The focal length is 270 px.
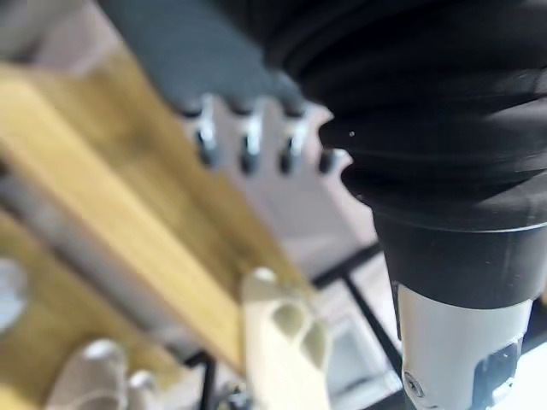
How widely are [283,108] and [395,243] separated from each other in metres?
0.101

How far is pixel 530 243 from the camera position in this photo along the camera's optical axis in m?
0.070

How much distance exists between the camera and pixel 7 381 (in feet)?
1.400

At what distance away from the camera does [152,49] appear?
10.6cm

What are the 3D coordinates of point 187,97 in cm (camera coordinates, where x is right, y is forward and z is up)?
(-4.0, 11.8, 5.4)

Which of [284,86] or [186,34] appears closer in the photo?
[186,34]

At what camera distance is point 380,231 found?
91 millimetres

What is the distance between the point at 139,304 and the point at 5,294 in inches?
9.59

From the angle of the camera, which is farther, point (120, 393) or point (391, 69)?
point (120, 393)

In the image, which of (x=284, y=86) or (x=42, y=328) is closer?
(x=284, y=86)

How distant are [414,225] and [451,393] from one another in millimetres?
78

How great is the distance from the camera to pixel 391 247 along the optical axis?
0.294ft

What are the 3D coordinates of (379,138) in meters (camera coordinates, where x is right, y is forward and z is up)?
(0.024, 0.065, 0.020)

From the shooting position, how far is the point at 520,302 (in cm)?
7.9

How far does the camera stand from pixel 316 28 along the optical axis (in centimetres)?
6.2

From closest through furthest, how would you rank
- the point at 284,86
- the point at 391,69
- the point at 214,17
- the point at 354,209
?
the point at 391,69 < the point at 214,17 < the point at 284,86 < the point at 354,209

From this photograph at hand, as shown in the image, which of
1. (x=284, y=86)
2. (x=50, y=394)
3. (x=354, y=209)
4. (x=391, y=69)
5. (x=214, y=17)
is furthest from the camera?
(x=354, y=209)

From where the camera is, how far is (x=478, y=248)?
2.86 inches

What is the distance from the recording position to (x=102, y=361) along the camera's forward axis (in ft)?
1.748

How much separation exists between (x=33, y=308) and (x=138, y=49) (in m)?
0.613

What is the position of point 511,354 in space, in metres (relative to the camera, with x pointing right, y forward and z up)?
(0.079, 0.090, -0.046)

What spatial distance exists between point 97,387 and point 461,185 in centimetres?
62.6

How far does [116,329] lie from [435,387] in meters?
0.679
